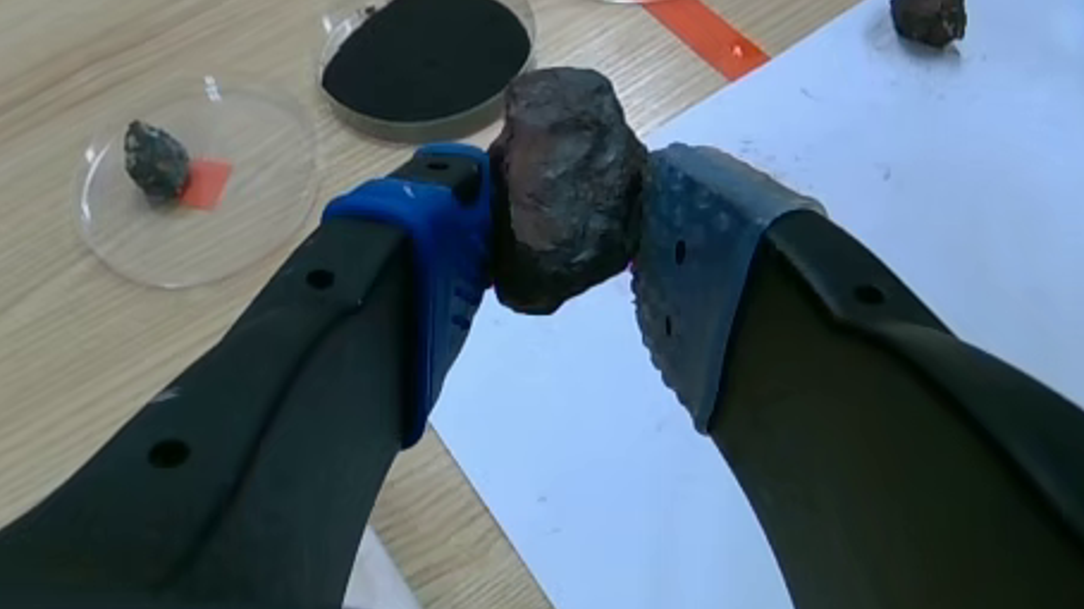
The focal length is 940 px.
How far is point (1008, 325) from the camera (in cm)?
28.3
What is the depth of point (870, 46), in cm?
35.3
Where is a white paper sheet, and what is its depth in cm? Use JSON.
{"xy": [1027, 173], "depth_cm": 31.3}
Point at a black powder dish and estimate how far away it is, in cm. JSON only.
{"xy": [421, 60], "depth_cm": 36.8}
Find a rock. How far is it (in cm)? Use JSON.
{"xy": [156, 161], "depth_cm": 33.2}
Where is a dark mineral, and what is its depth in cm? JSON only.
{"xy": [571, 163], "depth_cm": 13.7}
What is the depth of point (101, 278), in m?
0.327
